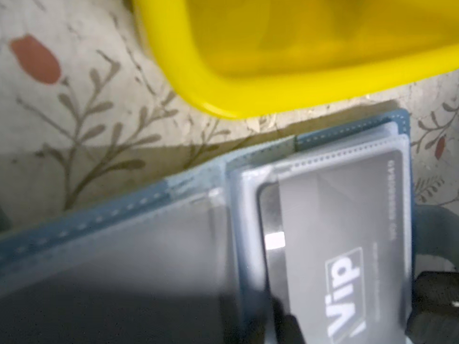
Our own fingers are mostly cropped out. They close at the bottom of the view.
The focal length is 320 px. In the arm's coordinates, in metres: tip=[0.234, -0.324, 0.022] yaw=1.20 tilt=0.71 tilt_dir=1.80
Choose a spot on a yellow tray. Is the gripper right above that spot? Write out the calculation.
Yellow tray: at (262, 37)
Spot straight below the gripper: (256, 321)
Gap right in the image: about 0.001 m
Gap up in the image: about 0.081 m
Image right, in the arm's axes = (cos(yaw), sin(yaw)) = (cos(1.20), sin(1.20)) = (0.362, 0.932)
Image up, in the arm's axes = (-sin(yaw), cos(yaw)) = (-0.932, 0.362)
Move = gap right * image right + gap up * image up = 0.001 * (0.362, 0.932) + 0.081 * (-0.932, 0.362) = (-0.075, 0.030) m
Target = tip + move = (0.234, -0.324) + (-0.075, 0.030) = (0.159, -0.294) m
Length of the move = sqrt((-0.075)^2 + 0.030^2) = 0.081 m
Lined up (within 0.02 m)? 0.081 >= 0.02, so no
